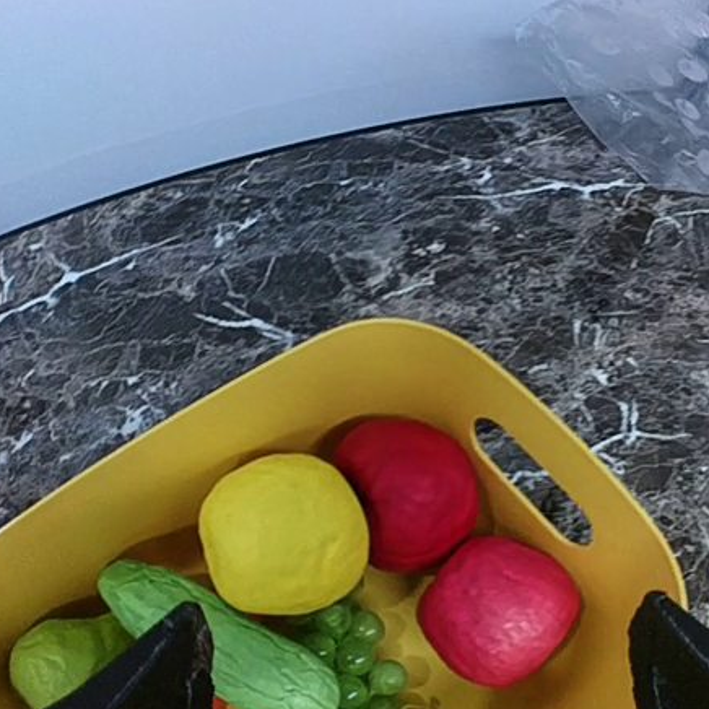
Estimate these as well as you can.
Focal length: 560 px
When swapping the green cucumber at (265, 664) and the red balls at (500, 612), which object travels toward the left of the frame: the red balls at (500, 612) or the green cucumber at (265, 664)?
The red balls.
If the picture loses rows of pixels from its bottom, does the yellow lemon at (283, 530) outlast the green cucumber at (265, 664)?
Yes.
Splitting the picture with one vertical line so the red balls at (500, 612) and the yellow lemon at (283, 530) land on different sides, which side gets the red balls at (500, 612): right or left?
Right.
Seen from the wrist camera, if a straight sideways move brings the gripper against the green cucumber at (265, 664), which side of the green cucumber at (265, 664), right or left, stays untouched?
Left.
